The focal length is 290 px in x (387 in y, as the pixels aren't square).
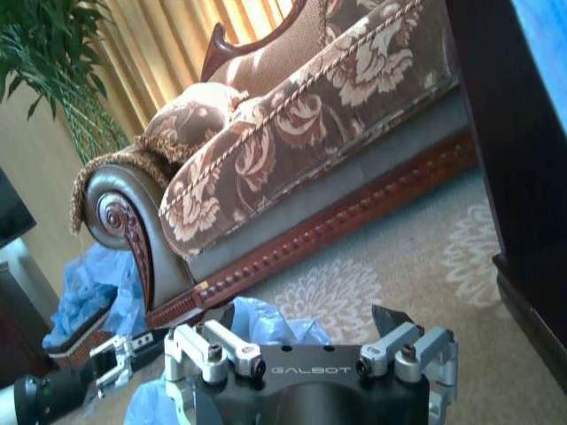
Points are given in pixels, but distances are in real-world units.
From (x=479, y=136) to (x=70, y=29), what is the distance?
2.170 m

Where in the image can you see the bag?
[270, 323]

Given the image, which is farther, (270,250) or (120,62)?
(120,62)

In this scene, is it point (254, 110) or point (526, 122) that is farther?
point (254, 110)

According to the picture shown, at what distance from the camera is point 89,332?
1.410 meters

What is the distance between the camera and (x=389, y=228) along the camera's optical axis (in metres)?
0.959

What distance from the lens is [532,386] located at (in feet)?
1.412

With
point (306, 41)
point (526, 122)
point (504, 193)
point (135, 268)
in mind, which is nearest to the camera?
point (526, 122)

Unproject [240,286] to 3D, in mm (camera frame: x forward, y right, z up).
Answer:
(1033, -165, -186)

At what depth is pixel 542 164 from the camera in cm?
45.6

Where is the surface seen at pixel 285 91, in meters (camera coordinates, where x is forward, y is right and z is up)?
(0.795, -0.002, 0.260)

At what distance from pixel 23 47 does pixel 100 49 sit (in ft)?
2.895

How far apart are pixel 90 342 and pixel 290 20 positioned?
1.633 meters

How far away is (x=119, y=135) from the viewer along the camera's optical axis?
2.343 meters

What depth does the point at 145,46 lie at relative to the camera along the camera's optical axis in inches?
94.95

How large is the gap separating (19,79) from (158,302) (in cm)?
159.3

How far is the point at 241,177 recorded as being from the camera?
84.6cm

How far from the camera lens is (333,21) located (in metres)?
1.267
